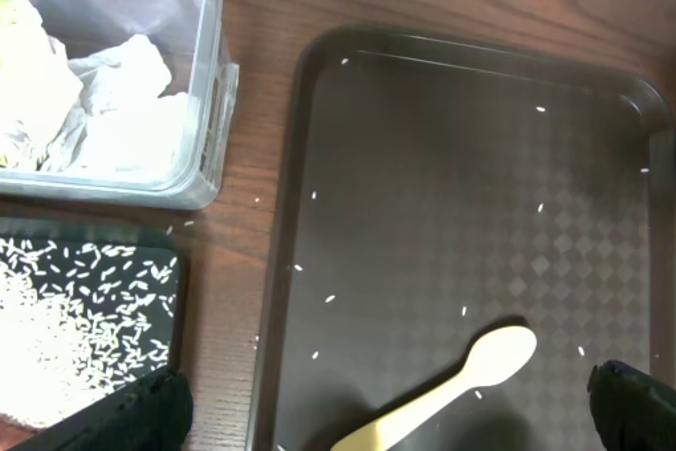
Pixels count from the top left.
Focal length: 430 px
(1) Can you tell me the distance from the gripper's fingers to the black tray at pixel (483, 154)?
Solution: 0.260 m
